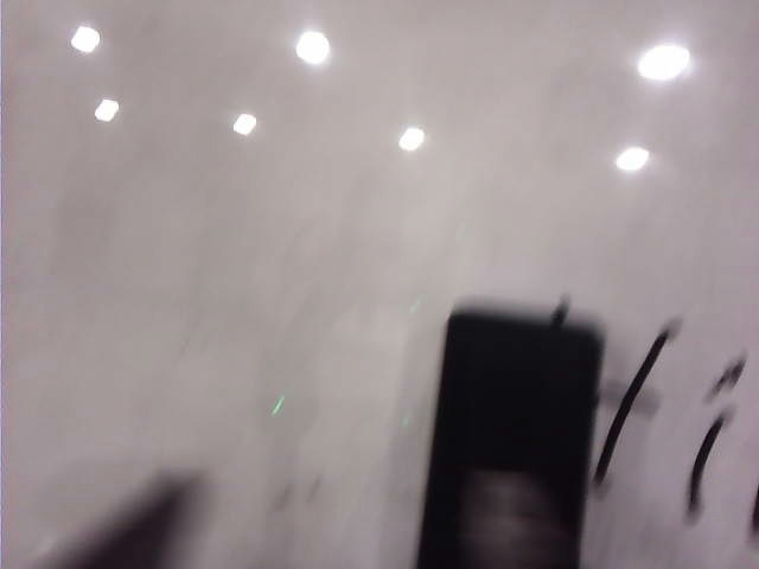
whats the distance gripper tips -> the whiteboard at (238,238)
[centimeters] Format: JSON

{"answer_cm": 15.2}

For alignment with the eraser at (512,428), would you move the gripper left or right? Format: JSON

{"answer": "right"}

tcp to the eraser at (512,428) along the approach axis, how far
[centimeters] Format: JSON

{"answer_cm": 5.4}

